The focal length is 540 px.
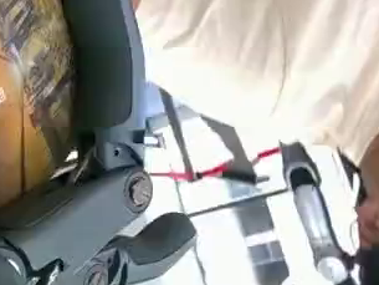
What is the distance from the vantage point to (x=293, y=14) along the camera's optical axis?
1.951 ft

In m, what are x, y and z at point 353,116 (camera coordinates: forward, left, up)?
(0.654, -0.181, 0.031)

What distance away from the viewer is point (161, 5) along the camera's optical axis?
1.889 ft

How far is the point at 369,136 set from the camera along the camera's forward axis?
0.66 meters

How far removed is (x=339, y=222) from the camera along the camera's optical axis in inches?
75.90

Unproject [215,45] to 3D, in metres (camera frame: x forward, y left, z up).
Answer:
(0.597, -0.027, 0.106)

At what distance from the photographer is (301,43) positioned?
23.64 inches

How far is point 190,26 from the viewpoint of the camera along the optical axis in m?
0.59

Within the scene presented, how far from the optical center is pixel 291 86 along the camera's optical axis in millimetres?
620

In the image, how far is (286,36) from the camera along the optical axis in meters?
0.60

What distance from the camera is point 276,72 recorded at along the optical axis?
0.61 metres
